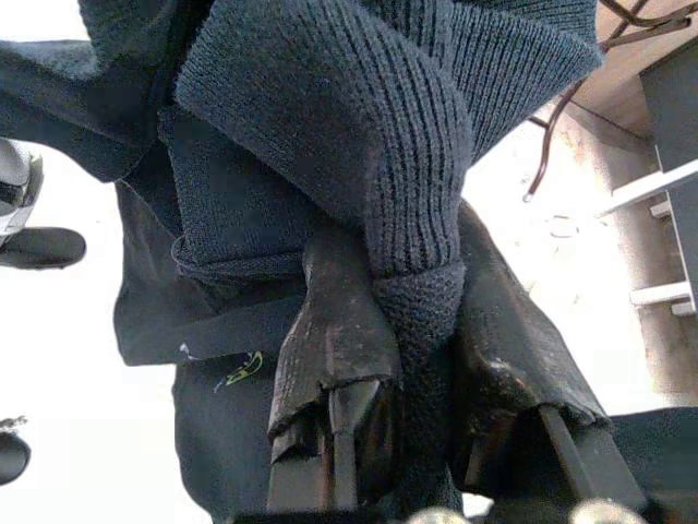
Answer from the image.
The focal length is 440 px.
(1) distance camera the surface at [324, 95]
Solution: 61mm
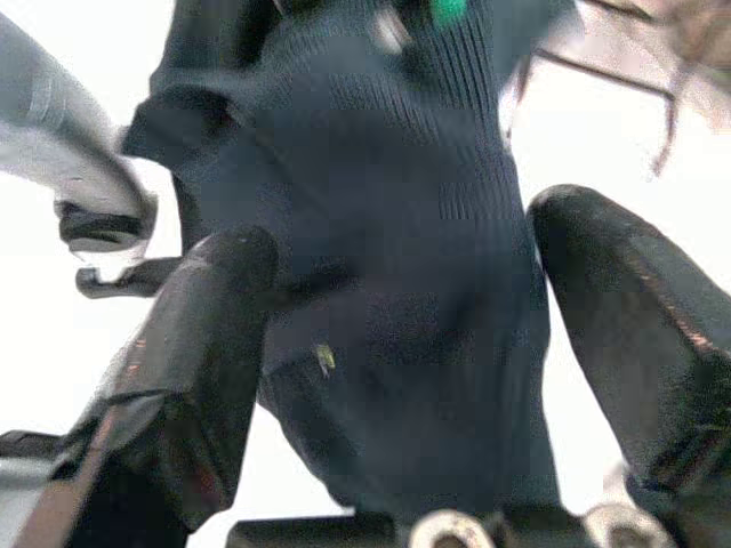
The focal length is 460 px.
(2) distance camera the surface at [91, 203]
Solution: 425mm
